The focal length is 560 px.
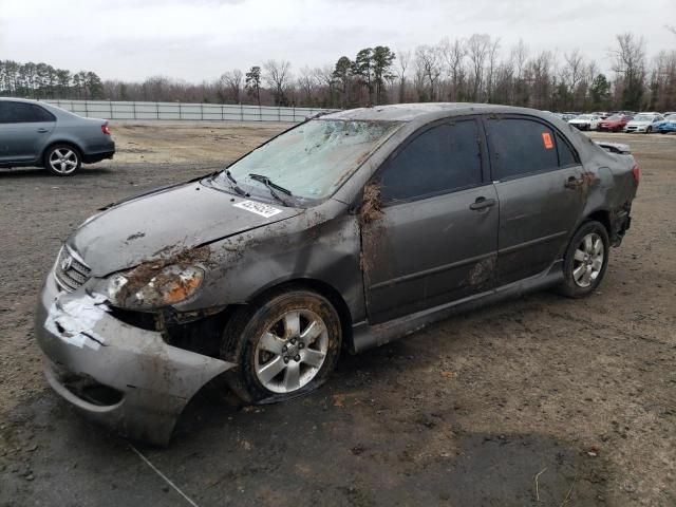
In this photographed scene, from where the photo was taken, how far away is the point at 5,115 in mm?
10391

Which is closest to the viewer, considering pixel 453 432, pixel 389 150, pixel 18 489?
pixel 18 489

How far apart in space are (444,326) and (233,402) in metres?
1.80

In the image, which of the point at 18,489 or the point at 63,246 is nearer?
the point at 18,489

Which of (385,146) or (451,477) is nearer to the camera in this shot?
(451,477)

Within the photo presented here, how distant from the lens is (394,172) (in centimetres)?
350

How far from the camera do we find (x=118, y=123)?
39.4 meters

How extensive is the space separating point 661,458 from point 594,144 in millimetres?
3016

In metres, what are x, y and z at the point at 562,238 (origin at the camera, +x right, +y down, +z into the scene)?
(1.77, -0.12, 4.46)

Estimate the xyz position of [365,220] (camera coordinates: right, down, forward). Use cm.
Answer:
(16, -19, 329)

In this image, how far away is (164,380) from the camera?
256 centimetres

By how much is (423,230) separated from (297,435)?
1.46 meters

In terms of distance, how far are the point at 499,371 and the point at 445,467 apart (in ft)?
3.60

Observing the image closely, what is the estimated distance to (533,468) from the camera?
8.61 feet

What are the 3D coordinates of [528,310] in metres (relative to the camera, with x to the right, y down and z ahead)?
(1.55, 0.46, 4.59)

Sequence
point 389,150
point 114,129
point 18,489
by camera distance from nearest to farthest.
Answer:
1. point 18,489
2. point 389,150
3. point 114,129

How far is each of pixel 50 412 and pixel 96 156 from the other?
9536 mm

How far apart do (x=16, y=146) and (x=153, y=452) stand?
32.1 feet

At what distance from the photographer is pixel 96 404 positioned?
8.64 ft

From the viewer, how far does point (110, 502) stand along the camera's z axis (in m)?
2.38

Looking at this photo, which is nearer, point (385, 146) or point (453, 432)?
point (453, 432)

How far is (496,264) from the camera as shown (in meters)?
4.00

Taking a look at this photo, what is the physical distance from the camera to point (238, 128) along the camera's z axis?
127 feet
